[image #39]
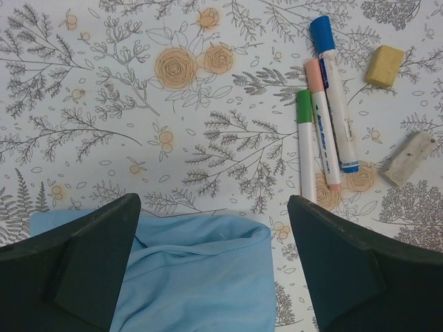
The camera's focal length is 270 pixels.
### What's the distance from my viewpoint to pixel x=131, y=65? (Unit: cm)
Approx. 25.4 cm.

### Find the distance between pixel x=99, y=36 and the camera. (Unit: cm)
Approx. 25.3 cm.

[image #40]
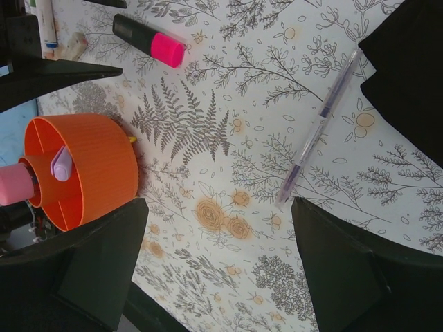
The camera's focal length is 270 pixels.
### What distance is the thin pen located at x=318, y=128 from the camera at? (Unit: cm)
Approx. 23.2 cm.

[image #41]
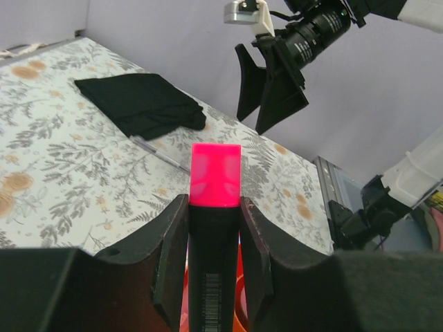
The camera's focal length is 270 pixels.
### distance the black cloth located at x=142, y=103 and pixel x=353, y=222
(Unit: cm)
Approx. 49.9 cm.

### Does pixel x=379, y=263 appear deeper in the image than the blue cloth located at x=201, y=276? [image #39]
No.

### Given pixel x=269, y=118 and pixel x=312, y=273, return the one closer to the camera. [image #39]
Pixel x=312, y=273.

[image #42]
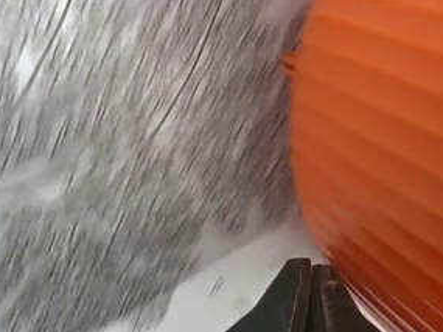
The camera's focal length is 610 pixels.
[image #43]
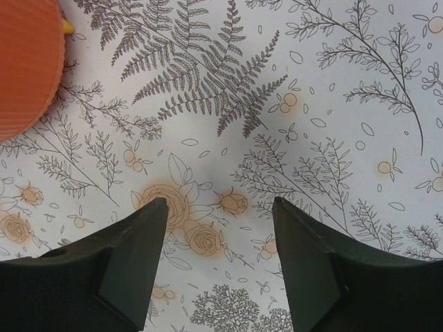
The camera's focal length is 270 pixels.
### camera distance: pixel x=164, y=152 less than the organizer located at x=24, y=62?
No.

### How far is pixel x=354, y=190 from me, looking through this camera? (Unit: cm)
Approx. 18.8 cm.

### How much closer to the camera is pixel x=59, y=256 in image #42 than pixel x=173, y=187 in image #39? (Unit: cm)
12.2 cm.

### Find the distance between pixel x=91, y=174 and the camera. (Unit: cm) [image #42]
Approx. 13.4 cm.

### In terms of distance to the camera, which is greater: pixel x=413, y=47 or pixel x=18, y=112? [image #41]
Pixel x=413, y=47.

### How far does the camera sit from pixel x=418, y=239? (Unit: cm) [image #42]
Approx. 9.1 cm.

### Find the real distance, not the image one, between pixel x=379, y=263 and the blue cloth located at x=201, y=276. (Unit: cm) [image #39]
Approx. 17.9 cm.

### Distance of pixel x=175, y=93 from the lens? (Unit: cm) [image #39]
Approx. 25.6 cm.

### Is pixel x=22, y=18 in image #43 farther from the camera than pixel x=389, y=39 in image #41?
No.

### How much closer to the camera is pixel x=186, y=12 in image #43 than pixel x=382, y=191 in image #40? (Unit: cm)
4.1 cm.

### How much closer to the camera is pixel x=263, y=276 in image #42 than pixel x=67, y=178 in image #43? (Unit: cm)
5.1 cm.

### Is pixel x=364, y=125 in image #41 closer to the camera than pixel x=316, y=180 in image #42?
No.

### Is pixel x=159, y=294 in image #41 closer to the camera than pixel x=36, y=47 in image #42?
Yes.

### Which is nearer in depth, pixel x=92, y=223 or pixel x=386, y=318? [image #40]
Pixel x=386, y=318.

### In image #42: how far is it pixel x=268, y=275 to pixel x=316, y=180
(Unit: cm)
Approx. 5.7 cm.

